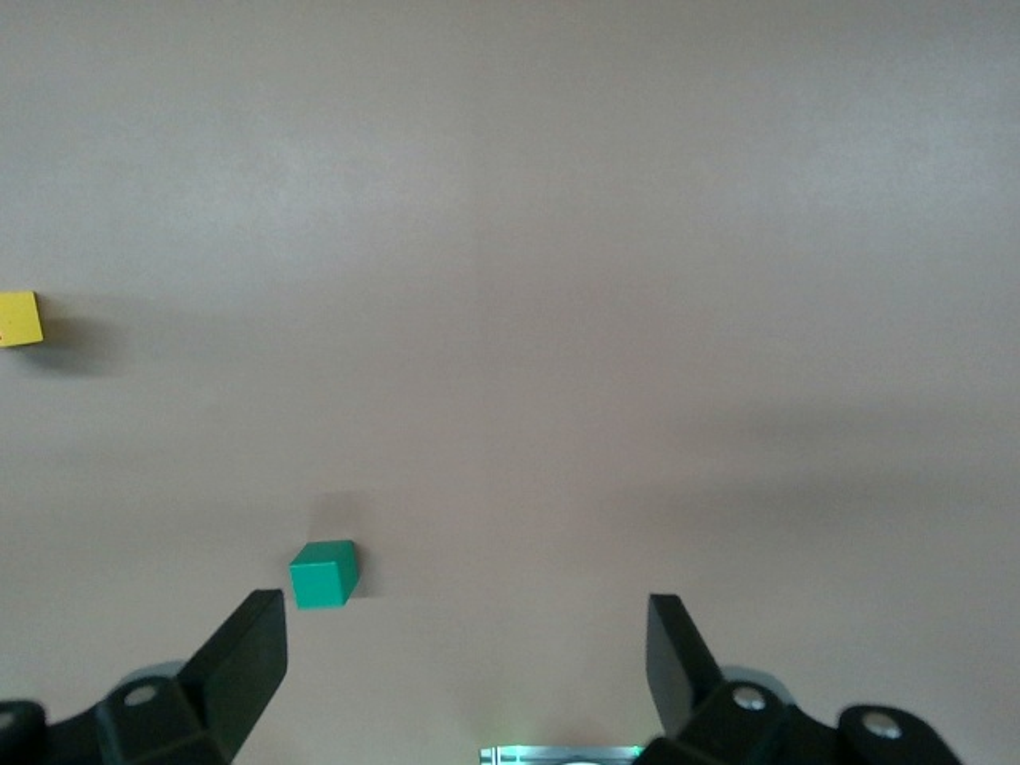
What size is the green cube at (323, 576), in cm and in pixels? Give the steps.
Real size: about 6.4 cm
Endpoints: (321, 541), (326, 607)
Size in the image = sqrt((326 - 321)^2 + (607 - 541)^2) = 66 px
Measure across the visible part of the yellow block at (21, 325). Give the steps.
Real size: about 5.1 cm
Endpoints: (21, 292), (21, 345)
Size in the image = 345 - 292 = 53 px
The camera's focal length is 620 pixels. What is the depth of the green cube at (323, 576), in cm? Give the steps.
Distance = focal length * real size / size in the image = 620 * 6.4 / 66 = 60.1 cm
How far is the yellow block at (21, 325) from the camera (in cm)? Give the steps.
Distance = focal length * real size / size in the image = 620 * 5.1 / 53 = 59.7 cm
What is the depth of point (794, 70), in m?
0.540
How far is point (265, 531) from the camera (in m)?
0.641
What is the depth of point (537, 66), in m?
0.547
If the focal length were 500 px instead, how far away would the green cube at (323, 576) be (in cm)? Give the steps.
Distance = focal length * real size / size in the image = 500 * 6.4 / 66 = 48.5 cm
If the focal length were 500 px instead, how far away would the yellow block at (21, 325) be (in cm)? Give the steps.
Distance = focal length * real size / size in the image = 500 * 5.1 / 53 = 48.1 cm
